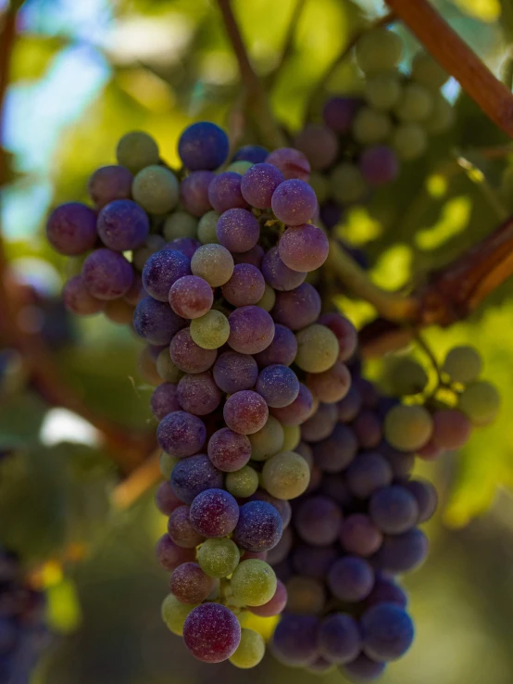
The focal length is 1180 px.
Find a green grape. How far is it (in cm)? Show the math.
Location: (253, 582)
Endpoints: (248, 604), (258, 560)
Size in the image = sqrt((258 - 248)^2 + (604 - 560)^2) = 45 px
Real size ≈ 1.2 cm
Distance from the camera = focal length * real size / size in the image = 1180 * 1.2 / 45 = 31.5 cm
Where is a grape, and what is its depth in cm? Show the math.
Location: (213, 633)
Endpoints: (198, 607), (224, 659)
Size in the image = sqrt((224 - 198)^2 + (659 - 607)^2) = 58 px
Real size ≈ 1.5 cm
Distance from the camera = focal length * real size / size in the image = 1180 * 1.5 / 58 = 30.5 cm
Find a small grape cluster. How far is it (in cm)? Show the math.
Location: (373, 124)
Endpoints: (321, 217), (423, 52)
Size in the image = sqrt((423 - 321)^2 + (217 - 52)^2) = 194 px
Real size ≈ 7.5 cm
Distance from the camera = focal length * real size / size in the image = 1180 * 7.5 / 194 = 45.6 cm
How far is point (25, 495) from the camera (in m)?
0.509
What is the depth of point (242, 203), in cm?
34.3
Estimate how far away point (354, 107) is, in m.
0.458
